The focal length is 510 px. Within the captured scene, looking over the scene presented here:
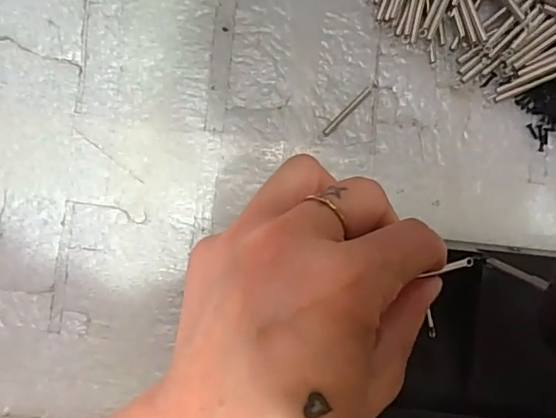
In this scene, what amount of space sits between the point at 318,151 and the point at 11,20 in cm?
15.5

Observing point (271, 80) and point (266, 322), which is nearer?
point (266, 322)

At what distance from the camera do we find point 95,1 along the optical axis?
24.1 cm

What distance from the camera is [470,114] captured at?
9.69 inches

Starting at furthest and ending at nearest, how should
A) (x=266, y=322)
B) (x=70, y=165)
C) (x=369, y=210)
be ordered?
(x=70, y=165) → (x=369, y=210) → (x=266, y=322)

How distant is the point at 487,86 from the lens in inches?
9.66

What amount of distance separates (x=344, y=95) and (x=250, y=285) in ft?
0.410

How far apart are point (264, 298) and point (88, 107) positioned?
0.472ft

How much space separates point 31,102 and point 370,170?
0.161 meters

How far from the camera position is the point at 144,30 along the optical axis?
24.1 cm

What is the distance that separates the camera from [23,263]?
23.6 cm

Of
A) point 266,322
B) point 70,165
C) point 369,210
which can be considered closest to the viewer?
point 266,322

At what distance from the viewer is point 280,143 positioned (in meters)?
0.242

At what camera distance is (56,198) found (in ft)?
0.785

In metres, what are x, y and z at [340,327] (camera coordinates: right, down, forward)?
(0.018, 0.033, 0.144)

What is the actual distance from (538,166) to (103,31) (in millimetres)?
216

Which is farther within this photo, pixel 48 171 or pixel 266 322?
pixel 48 171

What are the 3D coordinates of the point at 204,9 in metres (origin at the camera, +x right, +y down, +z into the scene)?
(-0.035, -0.094, 0.242)

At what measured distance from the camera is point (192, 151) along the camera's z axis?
241mm

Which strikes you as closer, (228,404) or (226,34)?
(228,404)

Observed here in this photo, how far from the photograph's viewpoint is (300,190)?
0.602 feet

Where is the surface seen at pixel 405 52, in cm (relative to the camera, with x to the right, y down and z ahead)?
(6.1, -7.4, 24.5)

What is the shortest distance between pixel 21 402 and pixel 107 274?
0.229 feet
